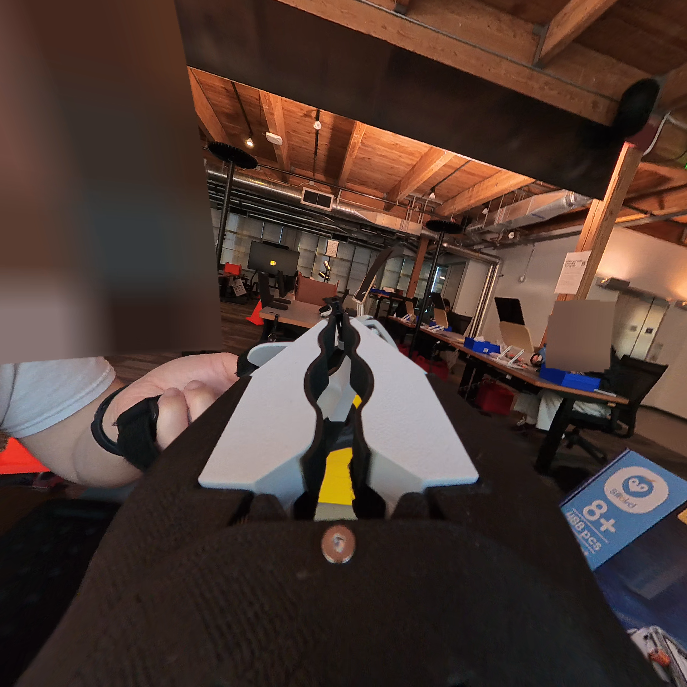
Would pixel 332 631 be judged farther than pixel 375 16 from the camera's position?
No

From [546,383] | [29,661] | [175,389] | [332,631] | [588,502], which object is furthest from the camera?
[546,383]

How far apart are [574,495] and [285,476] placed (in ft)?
1.21

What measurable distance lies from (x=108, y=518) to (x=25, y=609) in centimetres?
8.9

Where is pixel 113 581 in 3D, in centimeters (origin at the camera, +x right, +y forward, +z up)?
(-3.9, 4.9, -4.1)

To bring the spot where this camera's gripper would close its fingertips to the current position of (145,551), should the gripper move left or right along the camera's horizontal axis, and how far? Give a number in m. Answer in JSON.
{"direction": "left", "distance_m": 0.035}

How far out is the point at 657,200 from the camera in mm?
4172

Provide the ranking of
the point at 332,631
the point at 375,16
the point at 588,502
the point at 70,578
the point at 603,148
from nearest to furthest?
the point at 332,631 → the point at 70,578 → the point at 588,502 → the point at 375,16 → the point at 603,148

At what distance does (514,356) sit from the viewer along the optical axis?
2446 mm

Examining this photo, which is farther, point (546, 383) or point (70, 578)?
point (546, 383)

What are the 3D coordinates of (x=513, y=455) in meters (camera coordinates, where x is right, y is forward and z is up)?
(0.041, 0.070, -0.027)

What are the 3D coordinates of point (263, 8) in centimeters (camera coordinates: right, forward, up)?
(-60.3, 217.3, 252.3)

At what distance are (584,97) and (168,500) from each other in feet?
13.15

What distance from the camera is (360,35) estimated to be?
2274mm

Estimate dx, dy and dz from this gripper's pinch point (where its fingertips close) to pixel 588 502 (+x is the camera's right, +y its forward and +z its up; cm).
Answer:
(24.4, 13.2, -17.0)

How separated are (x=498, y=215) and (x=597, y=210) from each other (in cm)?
221.0

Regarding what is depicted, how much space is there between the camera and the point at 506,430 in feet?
9.61

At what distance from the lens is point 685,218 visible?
467.4 centimetres

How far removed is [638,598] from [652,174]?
548.7 cm

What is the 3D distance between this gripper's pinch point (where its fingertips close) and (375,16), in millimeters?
3323

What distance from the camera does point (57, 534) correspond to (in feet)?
0.93

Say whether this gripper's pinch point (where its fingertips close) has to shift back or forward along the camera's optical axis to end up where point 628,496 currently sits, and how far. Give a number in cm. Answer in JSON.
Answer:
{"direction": "forward", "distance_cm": 11.1}

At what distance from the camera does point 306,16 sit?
221.2 centimetres

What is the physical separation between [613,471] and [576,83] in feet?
12.31

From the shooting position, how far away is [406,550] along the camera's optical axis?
0.05m

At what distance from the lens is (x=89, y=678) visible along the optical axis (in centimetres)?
3.7

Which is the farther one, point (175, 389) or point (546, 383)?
point (546, 383)
